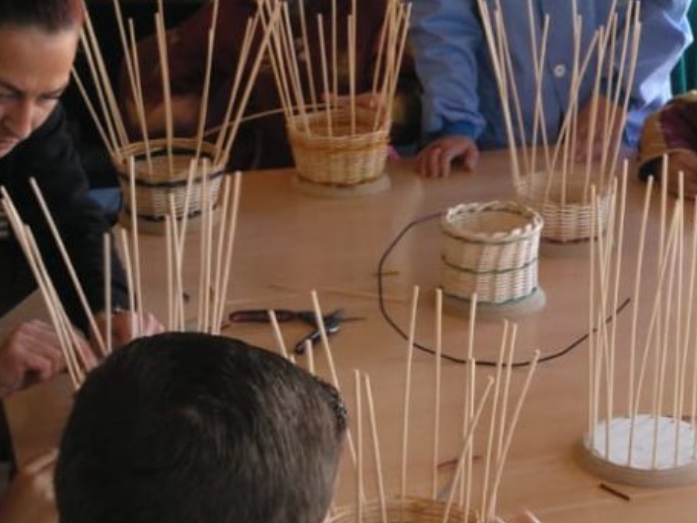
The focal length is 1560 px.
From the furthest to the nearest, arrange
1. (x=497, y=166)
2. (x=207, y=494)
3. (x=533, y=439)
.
1. (x=497, y=166)
2. (x=533, y=439)
3. (x=207, y=494)

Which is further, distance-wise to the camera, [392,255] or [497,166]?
[497,166]

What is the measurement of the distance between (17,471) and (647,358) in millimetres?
746

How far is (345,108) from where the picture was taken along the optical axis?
2.88m

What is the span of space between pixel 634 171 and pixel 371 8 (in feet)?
2.67

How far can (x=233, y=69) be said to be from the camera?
11.0 feet

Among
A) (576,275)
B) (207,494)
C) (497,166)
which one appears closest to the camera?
(207,494)

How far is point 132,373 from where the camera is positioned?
1099mm

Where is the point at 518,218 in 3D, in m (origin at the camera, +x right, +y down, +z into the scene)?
(0.25, -0.06, 2.28)

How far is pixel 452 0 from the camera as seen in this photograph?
299cm

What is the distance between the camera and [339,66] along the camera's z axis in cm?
336

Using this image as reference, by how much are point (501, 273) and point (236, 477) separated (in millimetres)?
1121

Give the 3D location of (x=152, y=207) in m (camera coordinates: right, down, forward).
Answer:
(-0.30, -0.08, 2.52)

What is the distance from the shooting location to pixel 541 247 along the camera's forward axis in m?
2.39

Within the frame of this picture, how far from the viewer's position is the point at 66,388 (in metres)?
1.98

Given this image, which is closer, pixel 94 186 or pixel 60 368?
pixel 60 368

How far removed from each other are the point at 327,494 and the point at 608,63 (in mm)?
1752

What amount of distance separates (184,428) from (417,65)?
79.1 inches

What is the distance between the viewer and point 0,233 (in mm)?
3824

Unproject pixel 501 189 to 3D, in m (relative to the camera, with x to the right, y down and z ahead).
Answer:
(0.26, -0.12, 2.67)

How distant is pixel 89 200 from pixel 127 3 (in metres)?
1.91

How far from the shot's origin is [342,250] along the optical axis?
242 cm

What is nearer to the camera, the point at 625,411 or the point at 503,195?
the point at 625,411
